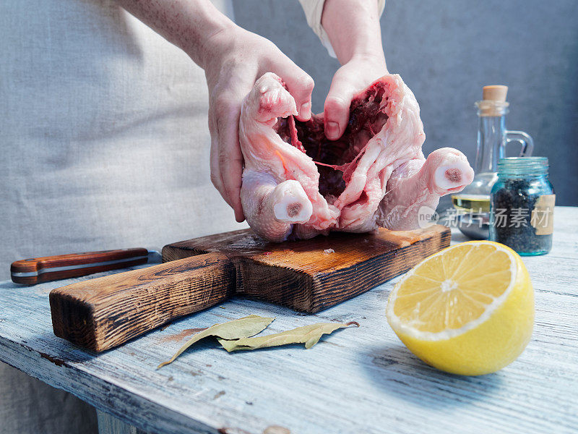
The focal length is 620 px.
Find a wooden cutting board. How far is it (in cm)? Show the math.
Position in the image: (235, 274)
Endpoints: (53, 315), (449, 239)
Span in the image = sqrt((449 - 53)**2 + (315 - 239)**2) = 403 px
True span ~ 28.2 cm
Distance = focal length * true span / span in the image = 620 * 28.2 / 403 = 43.4 cm
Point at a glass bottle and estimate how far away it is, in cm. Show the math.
Position in the image: (488, 160)
Endpoints: (470, 237), (505, 87)
Span in the image = sqrt((505 - 470)**2 + (237 - 87)**2) = 154 px
True span ~ 17.0 cm
Distance = focal length * true span / span in the image = 620 * 17.0 / 154 = 68.4 cm
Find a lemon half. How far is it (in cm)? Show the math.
Position in the image: (464, 307)
Endpoints: (391, 325), (532, 293)
Span in the image = sqrt((532 - 391)**2 + (325 - 293)**2) = 145 px
True span ~ 7.9 cm
Distance = focal length * true span / span in the image = 620 * 7.9 / 145 = 33.8 cm
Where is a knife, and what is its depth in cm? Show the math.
Position in the image: (78, 264)
Endpoints: (10, 273), (159, 254)
Span in the image = sqrt((159 - 10)**2 + (273 - 254)**2) = 150 px
True span ~ 12.0 cm
Distance = focal length * true span / span in the image = 620 * 12.0 / 150 = 49.6 cm
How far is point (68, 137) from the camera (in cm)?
60.1
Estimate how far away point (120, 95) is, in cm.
62.1
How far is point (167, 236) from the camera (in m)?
0.659
